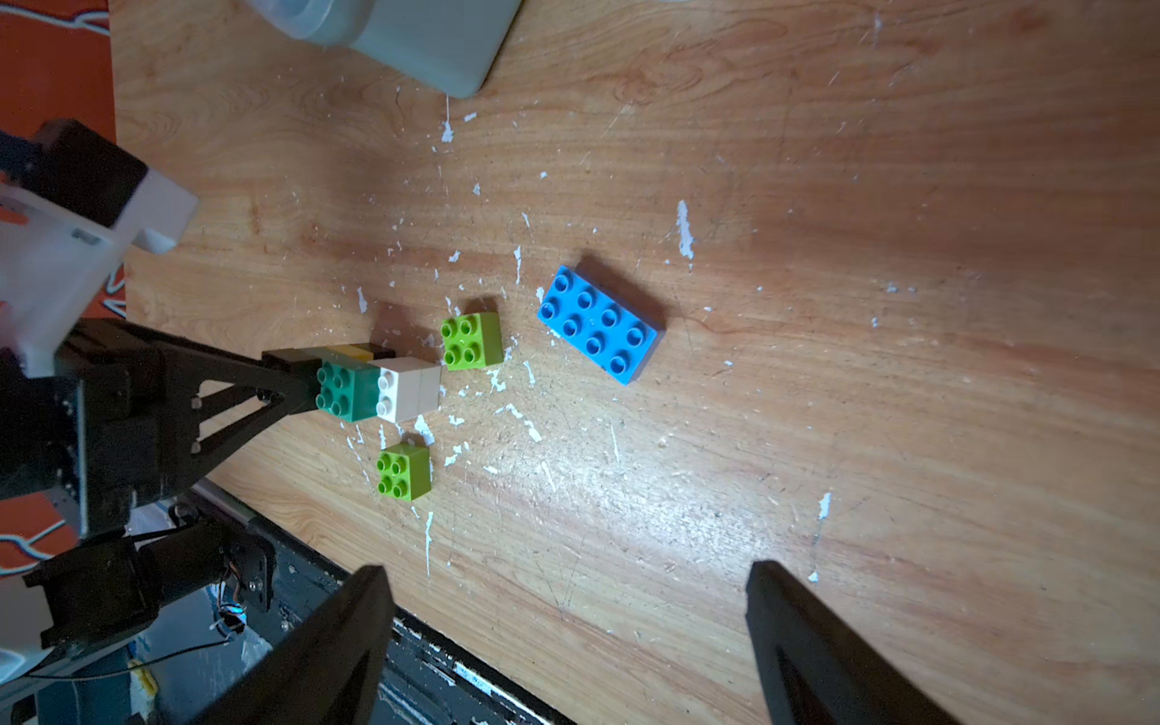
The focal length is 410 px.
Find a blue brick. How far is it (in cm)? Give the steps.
Position in the image: (614, 338)
Opposite edges: (547, 292), (646, 361)
Apparent span = √((646 − 547)² + (361 − 292)²) = 121 px
True span ≈ 6.5 cm
Distance = focal length × true span / apparent span = 410 × 6.5 / 121 = 22.0 cm
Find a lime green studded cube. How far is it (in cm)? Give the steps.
Position in the image: (473, 341)
Opposite edges: (444, 344), (501, 337)
Apparent span = √((501 − 444)² + (344 − 337)²) = 57 px
True span ≈ 3.7 cm
Distance = focal length × true span / apparent span = 410 × 3.7 / 57 = 26.6 cm
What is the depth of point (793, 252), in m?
0.19
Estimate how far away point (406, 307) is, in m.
0.31
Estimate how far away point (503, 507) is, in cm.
27.9
